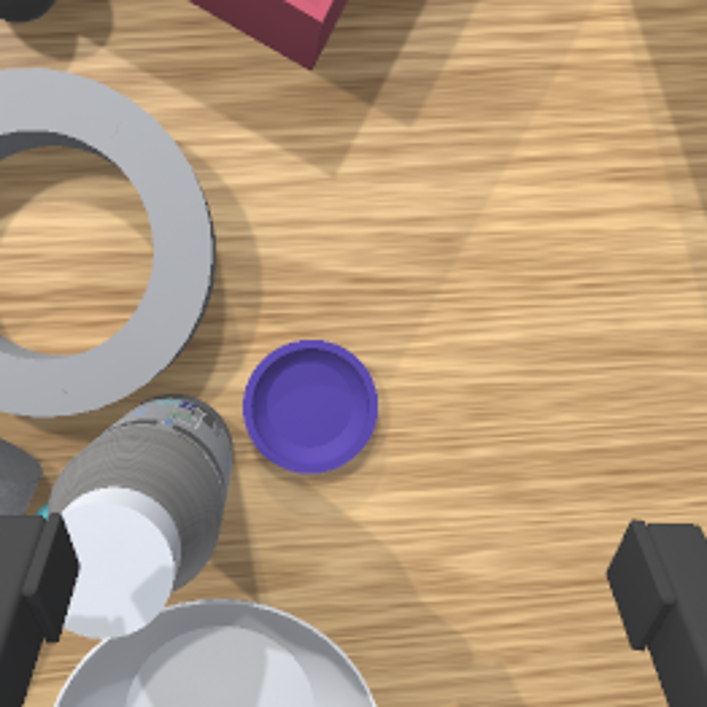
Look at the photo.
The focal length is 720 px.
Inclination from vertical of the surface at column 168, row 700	90°
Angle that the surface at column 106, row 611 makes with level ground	0°
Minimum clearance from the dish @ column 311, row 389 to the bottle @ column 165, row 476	0.7 cm
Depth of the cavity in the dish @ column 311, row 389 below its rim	0.6 cm
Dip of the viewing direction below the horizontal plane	82°
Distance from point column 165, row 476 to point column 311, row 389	10.7 cm
